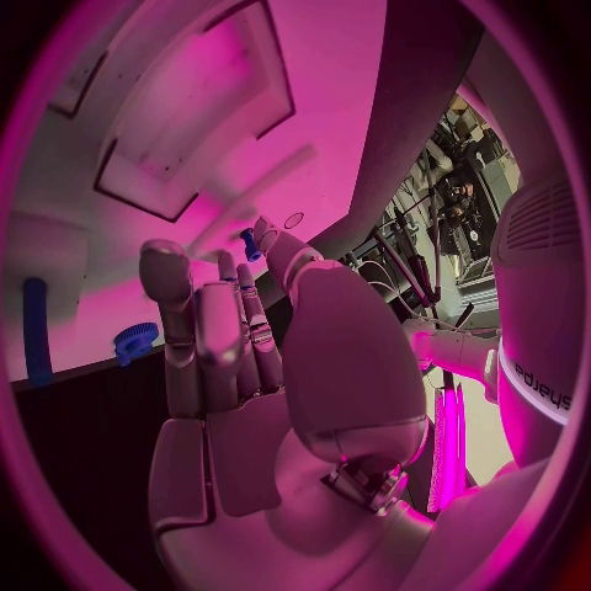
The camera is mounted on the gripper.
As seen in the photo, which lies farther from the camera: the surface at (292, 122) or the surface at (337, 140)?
The surface at (337, 140)
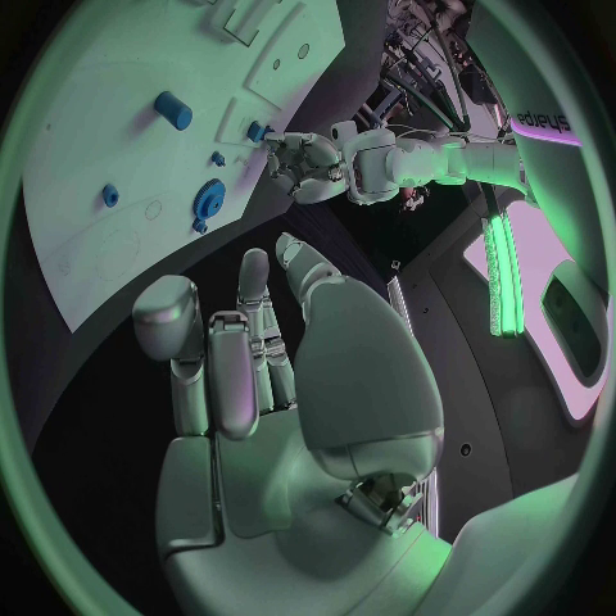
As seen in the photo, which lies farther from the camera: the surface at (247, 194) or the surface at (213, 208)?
The surface at (247, 194)
